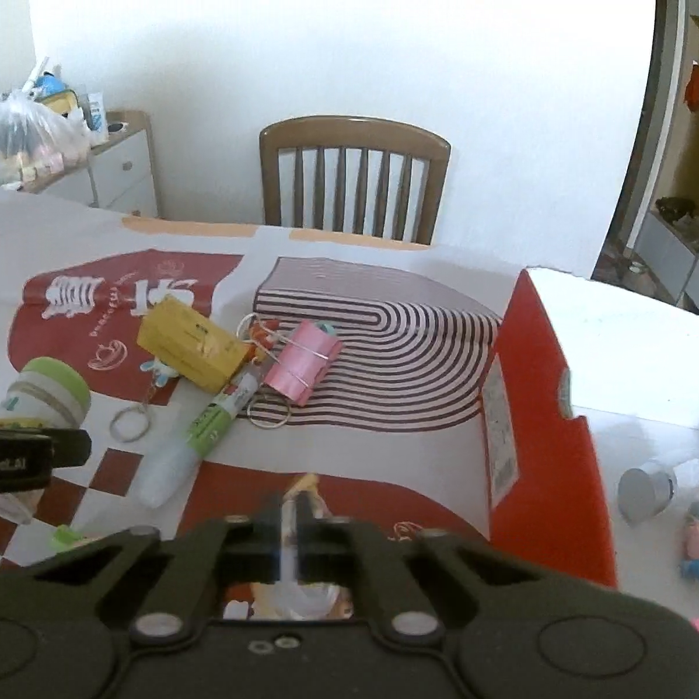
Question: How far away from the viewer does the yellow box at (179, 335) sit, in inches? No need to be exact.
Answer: 11 in.

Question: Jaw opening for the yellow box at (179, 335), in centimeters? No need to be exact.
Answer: 4 cm.

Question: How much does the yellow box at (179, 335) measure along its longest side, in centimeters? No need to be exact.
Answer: 7 cm.

